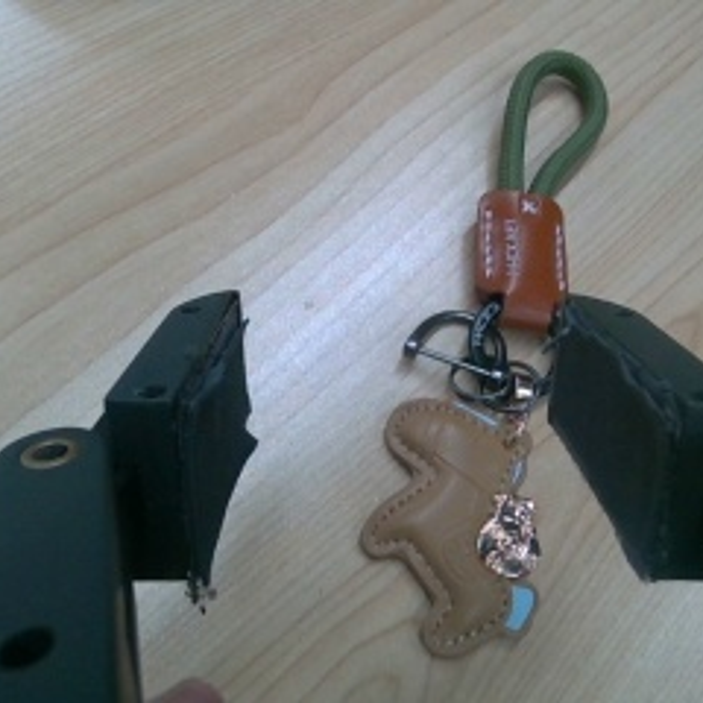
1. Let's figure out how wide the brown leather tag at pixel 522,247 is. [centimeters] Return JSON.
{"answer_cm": 2.5}
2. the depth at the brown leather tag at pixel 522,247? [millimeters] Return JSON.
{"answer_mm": 170}
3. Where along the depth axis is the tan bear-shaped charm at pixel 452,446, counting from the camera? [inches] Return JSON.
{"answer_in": 6.0}
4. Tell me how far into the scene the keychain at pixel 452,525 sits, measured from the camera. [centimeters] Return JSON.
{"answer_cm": 14.4}
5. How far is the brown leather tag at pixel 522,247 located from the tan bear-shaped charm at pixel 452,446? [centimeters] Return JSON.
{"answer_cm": 5.8}
